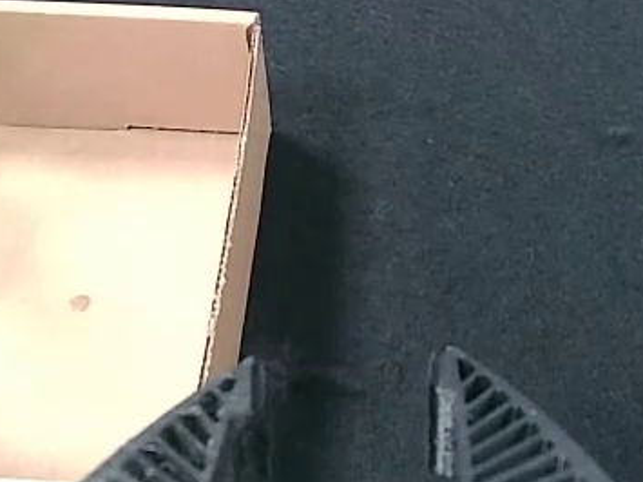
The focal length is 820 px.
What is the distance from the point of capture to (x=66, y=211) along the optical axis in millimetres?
275

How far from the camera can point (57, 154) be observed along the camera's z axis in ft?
0.942

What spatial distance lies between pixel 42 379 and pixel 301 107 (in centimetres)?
12.8

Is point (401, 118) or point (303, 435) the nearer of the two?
point (303, 435)

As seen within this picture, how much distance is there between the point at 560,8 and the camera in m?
0.318

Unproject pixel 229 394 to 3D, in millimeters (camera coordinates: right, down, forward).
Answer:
(-14, 23, 121)

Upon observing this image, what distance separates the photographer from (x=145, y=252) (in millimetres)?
265

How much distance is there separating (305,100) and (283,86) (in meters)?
0.011

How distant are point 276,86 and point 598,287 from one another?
13.4 cm

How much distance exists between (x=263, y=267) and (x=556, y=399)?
0.322 ft

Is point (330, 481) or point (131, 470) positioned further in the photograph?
point (330, 481)

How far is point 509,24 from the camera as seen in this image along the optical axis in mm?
314

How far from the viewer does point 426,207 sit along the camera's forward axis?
27.1 cm

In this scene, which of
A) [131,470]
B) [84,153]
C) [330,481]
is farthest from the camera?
[84,153]

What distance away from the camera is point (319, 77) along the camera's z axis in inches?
12.00

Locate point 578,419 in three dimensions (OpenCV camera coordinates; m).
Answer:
(0.073, 0.051, 0.231)

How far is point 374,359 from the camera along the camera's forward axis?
0.800ft

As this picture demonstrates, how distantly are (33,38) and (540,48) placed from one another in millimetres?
177

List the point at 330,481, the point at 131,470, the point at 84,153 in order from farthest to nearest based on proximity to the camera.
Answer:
the point at 84,153
the point at 330,481
the point at 131,470

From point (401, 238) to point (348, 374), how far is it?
1.98 inches

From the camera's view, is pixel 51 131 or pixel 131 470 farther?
pixel 51 131

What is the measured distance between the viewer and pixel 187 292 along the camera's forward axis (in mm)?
256

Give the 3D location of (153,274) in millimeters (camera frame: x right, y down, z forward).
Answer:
(-53, 11, 260)
